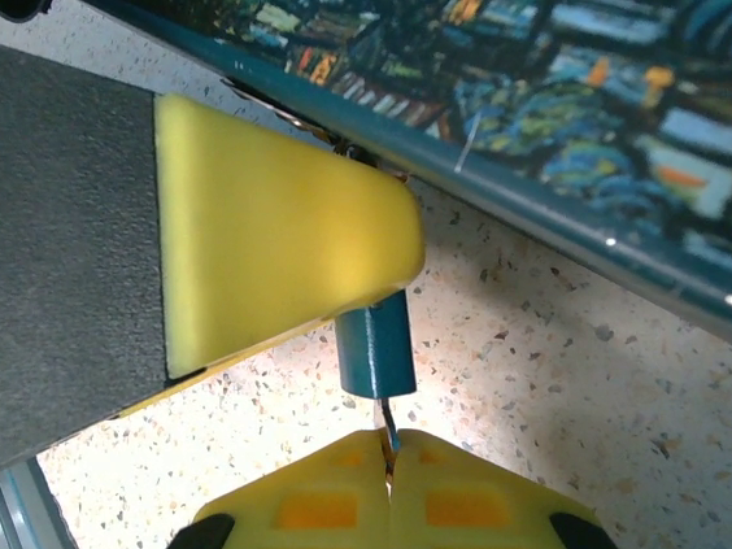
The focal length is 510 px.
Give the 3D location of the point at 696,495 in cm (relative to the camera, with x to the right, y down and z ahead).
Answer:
(6.2, 4.2, 9.3)

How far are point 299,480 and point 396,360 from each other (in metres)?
0.025

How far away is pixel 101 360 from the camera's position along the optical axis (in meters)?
0.057

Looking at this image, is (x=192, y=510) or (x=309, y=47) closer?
(x=309, y=47)

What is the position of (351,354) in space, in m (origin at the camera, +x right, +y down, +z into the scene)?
(-0.003, 0.014, 0.088)

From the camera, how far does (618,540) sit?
10.0 centimetres

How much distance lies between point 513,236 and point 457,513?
70mm

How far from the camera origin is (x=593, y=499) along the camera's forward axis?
0.340ft

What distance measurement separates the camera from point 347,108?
0.199ft

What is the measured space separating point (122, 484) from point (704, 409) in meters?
0.203

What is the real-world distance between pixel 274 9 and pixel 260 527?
68 mm

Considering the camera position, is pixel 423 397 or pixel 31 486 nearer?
pixel 423 397

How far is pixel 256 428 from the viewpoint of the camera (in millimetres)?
164

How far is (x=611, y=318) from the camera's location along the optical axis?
10.6 cm

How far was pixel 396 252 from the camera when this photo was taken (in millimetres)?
77

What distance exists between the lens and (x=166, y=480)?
18.8cm

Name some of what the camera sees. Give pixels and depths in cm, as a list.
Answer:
- padlock (377,349): 8.6 cm
- thin grey key (387,425): 8.7 cm
